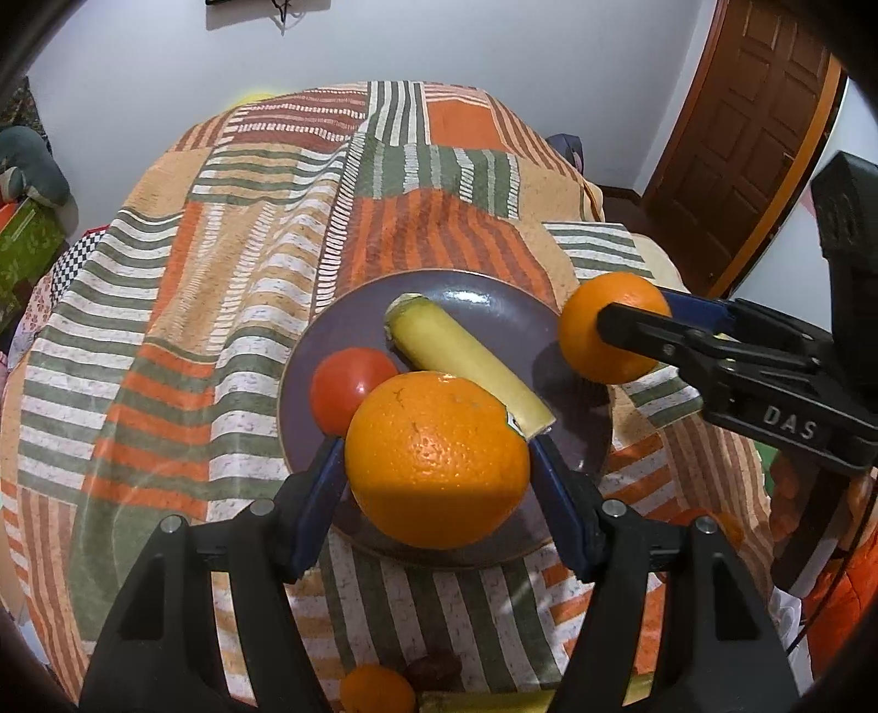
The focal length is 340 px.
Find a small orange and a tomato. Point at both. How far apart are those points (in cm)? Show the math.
Small orange: pixel (437, 466), depth ~ 9.2 cm
Tomato: pixel (343, 379), depth ~ 15.0 cm
Offset in the image plane ~ 4.8 cm
Depth offset = 15.0 - 9.2 = 5.8 cm
Distance = sqrt(offset in the image plane**2 + depth offset**2) = sqrt(4.8**2 + 5.8**2) = 7.5 cm
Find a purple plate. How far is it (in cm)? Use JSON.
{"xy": [498, 313], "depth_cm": 22.9}
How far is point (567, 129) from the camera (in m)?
1.284
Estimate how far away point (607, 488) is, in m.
0.166
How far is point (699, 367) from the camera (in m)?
0.087
